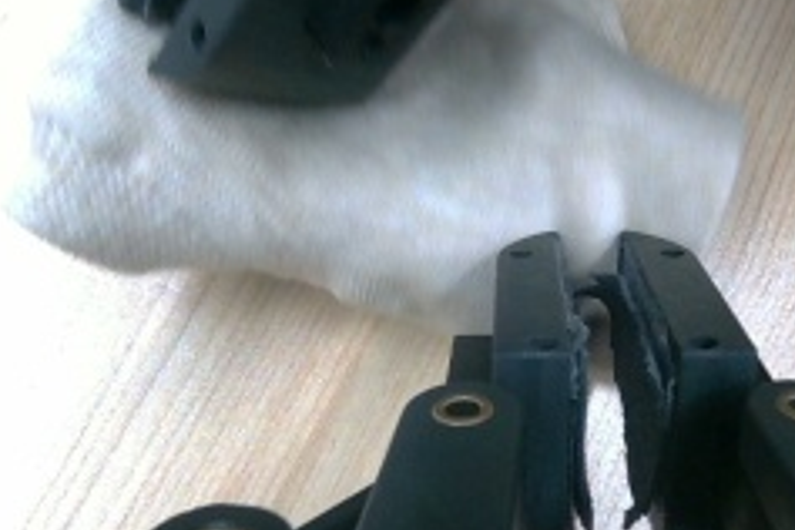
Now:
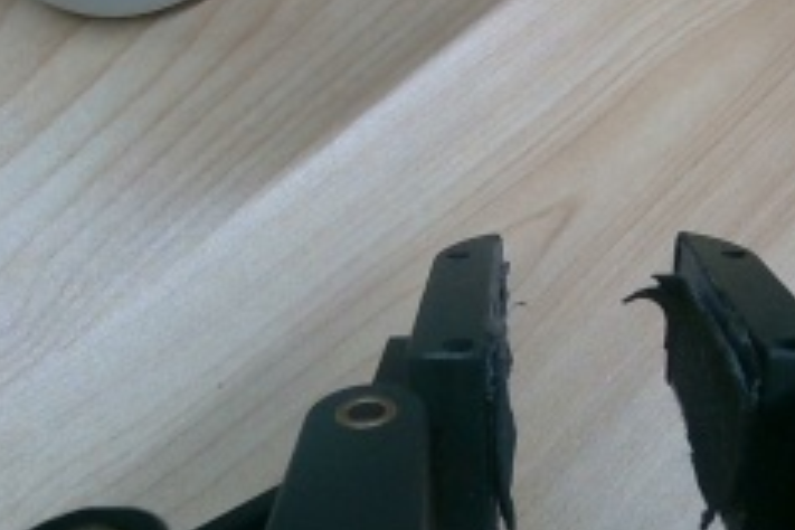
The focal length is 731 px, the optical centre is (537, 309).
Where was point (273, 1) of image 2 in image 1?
out of view
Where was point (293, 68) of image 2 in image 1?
out of view
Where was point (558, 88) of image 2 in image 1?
out of view
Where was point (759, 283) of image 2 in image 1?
on the gripper
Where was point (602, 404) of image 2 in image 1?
out of view
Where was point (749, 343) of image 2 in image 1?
on the gripper
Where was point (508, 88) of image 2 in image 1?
out of view
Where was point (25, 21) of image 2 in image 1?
out of view
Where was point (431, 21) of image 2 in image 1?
out of view
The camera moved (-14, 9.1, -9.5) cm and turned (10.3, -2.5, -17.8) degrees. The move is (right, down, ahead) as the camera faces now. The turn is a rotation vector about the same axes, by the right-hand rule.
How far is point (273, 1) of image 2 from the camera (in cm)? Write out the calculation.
In image 1: out of view, so can't triangulate
Estimated depth: about 17.3 cm
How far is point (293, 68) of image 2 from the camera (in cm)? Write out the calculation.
In image 1: out of view, so can't triangulate
Estimated depth: about 17.0 cm
